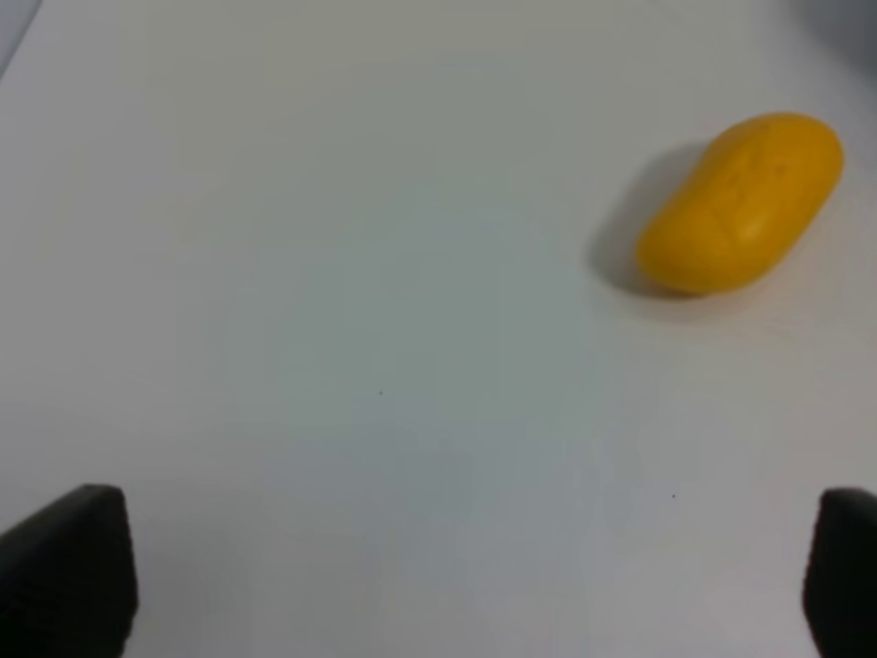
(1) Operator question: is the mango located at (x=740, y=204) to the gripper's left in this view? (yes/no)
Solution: no
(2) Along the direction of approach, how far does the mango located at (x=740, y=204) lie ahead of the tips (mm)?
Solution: 274 mm from the fingertips.
